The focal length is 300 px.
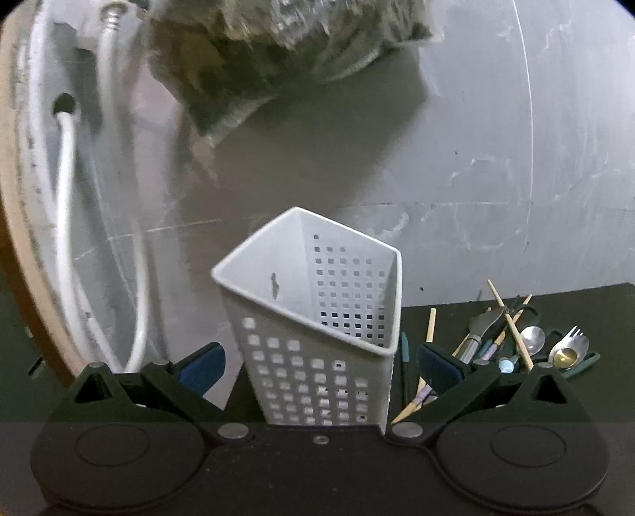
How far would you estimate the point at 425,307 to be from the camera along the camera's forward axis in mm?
390

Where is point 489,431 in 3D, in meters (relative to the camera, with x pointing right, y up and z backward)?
(0.037, -0.034, -0.052)

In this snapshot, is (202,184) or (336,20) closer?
(336,20)

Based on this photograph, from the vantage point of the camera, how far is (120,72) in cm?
26.8

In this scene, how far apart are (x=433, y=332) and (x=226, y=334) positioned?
0.31 m

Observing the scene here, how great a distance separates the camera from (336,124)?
0.30m

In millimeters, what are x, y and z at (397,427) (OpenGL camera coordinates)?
(17, -34, -60)

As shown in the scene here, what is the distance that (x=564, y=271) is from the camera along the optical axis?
0.35 metres

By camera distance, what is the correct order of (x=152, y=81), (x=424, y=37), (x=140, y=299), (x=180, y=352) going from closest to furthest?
(x=424, y=37) < (x=152, y=81) < (x=140, y=299) < (x=180, y=352)

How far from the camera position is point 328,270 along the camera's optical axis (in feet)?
0.77

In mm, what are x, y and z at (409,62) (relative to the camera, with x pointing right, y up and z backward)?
(98, 240, -260)

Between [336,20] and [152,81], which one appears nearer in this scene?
[336,20]

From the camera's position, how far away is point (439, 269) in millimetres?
371

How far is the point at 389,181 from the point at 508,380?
286 mm

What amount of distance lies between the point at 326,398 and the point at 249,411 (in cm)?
15.1

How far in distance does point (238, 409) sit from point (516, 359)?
280 millimetres

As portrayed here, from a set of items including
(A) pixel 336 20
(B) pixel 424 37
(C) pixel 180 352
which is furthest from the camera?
(C) pixel 180 352

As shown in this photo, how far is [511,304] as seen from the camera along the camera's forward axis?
367mm

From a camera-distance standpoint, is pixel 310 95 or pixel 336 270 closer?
pixel 336 270

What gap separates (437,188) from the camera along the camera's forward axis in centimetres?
32.5

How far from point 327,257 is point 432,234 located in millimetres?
184

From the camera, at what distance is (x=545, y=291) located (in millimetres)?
372

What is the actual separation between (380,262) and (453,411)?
0.16m
